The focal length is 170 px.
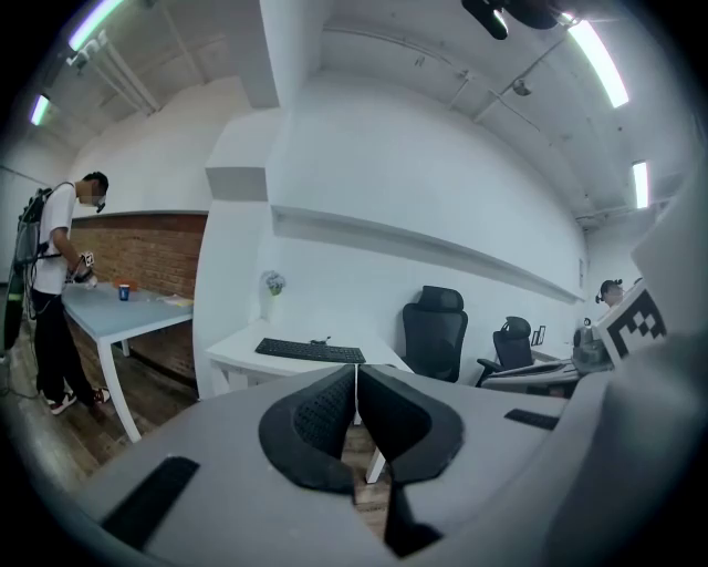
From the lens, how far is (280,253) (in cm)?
104.5

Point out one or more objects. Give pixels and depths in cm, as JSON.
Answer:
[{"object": "keyboard", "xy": [311, 352], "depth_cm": 63.9}]

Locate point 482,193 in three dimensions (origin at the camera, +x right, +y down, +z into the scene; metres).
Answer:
(1.113, -0.774, 1.148)

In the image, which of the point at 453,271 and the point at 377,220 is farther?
the point at 453,271

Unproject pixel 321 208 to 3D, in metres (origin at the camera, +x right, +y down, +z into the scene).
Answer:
(-0.201, -0.433, 0.933)

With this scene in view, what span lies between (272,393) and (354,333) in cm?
102.1

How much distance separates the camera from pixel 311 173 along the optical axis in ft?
3.02

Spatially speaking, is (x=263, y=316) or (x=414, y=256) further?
(x=414, y=256)

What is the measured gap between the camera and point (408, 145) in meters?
1.03

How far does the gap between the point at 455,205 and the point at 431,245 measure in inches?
14.03

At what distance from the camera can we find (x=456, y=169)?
3.617 feet

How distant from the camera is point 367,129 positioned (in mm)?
981

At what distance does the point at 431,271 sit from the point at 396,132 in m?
1.13

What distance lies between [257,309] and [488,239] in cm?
178.8

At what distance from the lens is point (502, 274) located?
1.37m

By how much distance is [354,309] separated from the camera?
1.12m

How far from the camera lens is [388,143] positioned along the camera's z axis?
1005 millimetres

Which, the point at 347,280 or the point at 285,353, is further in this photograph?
the point at 347,280
